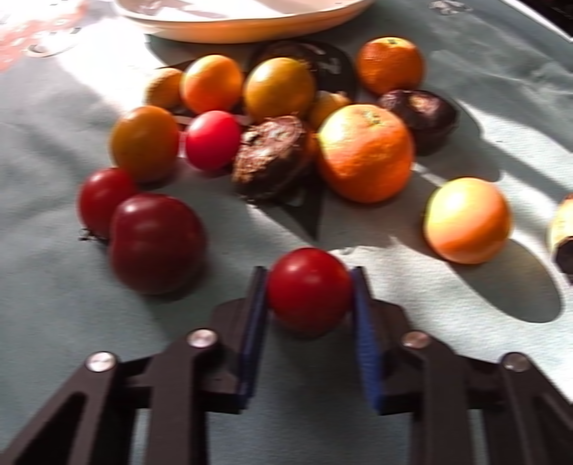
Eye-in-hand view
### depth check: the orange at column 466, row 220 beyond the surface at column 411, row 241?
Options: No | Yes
No

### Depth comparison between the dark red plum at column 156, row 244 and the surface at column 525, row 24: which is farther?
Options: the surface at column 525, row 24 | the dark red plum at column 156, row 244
the surface at column 525, row 24

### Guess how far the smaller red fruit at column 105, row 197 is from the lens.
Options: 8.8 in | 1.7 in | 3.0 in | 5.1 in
5.1 in

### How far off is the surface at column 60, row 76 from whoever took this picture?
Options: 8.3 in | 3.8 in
8.3 in

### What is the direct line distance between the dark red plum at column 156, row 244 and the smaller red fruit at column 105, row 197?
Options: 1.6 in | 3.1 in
1.6 in

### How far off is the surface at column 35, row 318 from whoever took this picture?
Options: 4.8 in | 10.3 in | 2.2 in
4.8 in

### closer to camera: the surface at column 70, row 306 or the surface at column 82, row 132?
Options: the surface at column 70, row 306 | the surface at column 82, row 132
the surface at column 70, row 306

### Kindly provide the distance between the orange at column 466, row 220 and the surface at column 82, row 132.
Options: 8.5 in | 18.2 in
8.5 in

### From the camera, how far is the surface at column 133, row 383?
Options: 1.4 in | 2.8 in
2.8 in

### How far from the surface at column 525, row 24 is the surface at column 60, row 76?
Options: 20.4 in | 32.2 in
20.4 in

